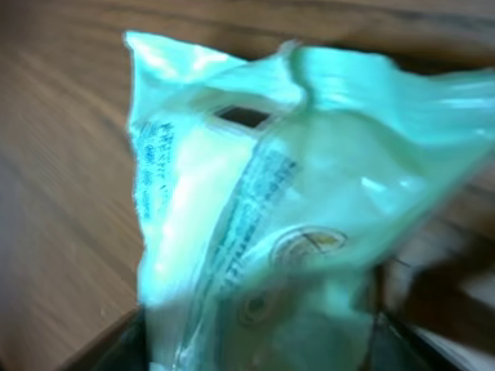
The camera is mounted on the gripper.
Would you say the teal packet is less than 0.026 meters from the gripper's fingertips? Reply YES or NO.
NO
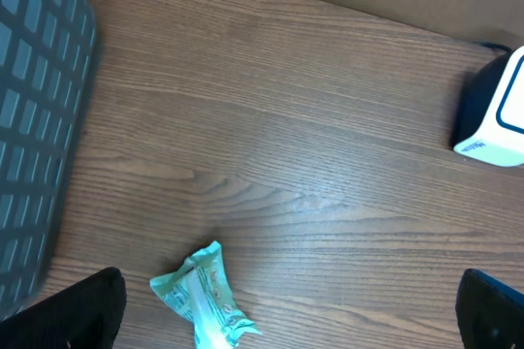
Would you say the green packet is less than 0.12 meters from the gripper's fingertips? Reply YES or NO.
NO
